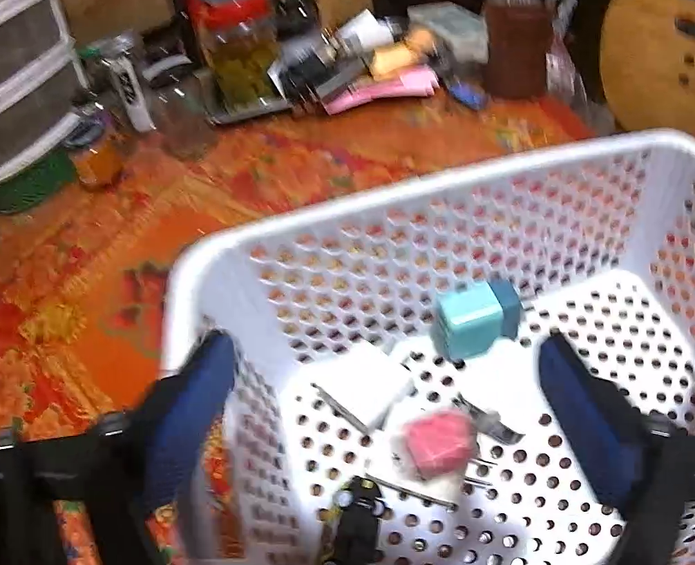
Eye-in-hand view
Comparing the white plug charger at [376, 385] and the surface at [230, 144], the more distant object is the surface at [230, 144].
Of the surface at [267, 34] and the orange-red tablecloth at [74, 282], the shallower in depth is the orange-red tablecloth at [74, 282].
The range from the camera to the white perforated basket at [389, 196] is 20.6 cm.
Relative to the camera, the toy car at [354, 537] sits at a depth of 18.9 cm.
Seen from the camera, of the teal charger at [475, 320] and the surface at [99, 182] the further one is the surface at [99, 182].
